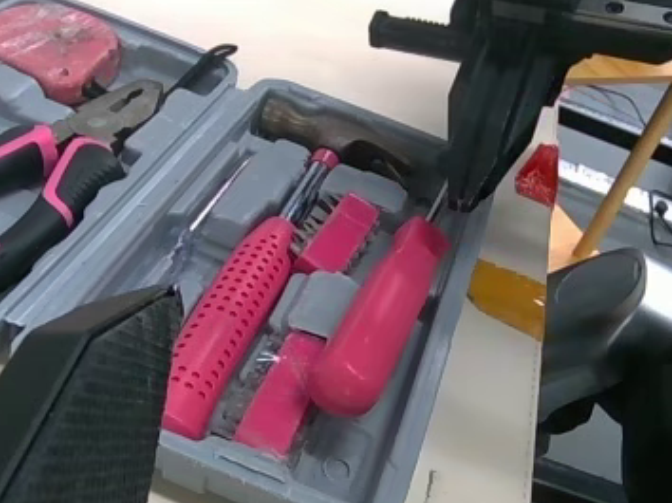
Operator: From where this photo was taken, how far away is the screwdriver @ <354, 367>, in millimetres?
Robot: 227mm
Operator: What's the screwdriver @ <354, 367>'s width, in millimetres?
Robot: 21mm
Operator: What's the camera depth reading for the pliers, in millimetres?
Robot: 275mm
